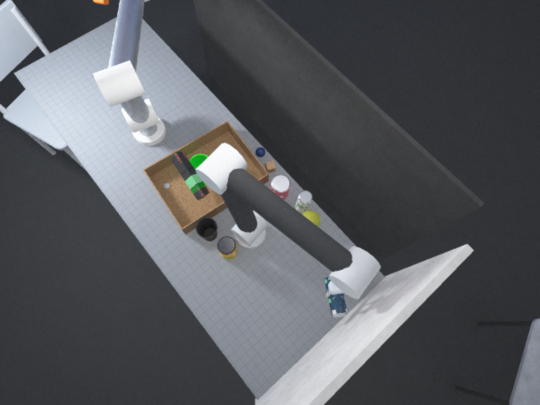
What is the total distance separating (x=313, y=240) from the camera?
888 mm

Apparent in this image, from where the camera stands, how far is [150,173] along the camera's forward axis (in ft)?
4.65

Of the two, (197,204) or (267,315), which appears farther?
(197,204)

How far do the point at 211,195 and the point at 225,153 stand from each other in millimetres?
549

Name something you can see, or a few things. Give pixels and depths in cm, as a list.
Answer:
- box (190,175): 132.2 cm
- can (227,248): 122.7 cm
- cup (207,229): 137.0 cm

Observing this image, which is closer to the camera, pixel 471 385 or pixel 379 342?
pixel 379 342

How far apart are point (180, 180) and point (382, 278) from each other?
898 mm

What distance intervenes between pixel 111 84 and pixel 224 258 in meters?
0.70

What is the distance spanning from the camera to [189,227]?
1.32m

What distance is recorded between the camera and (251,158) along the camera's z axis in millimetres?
1448

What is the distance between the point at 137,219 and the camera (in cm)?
137.8

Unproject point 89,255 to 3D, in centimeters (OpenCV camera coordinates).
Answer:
(-107.6, 31.3, 206.0)

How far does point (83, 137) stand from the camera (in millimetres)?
1492

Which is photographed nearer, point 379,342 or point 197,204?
point 379,342

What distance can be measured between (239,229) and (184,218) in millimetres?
278

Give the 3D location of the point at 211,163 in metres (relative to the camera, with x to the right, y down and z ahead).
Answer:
(-0.150, -0.100, 0.886)

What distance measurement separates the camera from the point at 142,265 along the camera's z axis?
2050 mm

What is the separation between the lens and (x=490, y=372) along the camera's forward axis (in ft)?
6.28
